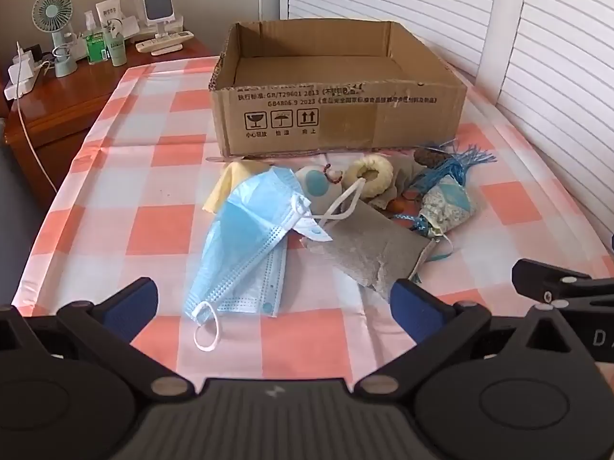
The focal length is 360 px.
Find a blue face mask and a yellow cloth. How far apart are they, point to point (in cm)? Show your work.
Blue face mask: pixel (240, 276), depth: about 24.2 cm
Yellow cloth: pixel (240, 168), depth: about 31.2 cm
Offset in the image plane: about 8.0 cm
Depth offset = 31.2 - 24.2 = 7.0 cm
Distance = sqrt(offset in the image plane^2 + depth offset^2) = sqrt(8.0^2 + 7.0^2) = 10.6 cm
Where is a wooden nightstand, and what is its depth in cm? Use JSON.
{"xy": [59, 109], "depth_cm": 59.1}
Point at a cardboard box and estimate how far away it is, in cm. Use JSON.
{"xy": [391, 103], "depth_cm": 32.3}
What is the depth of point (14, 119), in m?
0.583
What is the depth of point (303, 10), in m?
0.966
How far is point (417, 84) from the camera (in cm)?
30.8
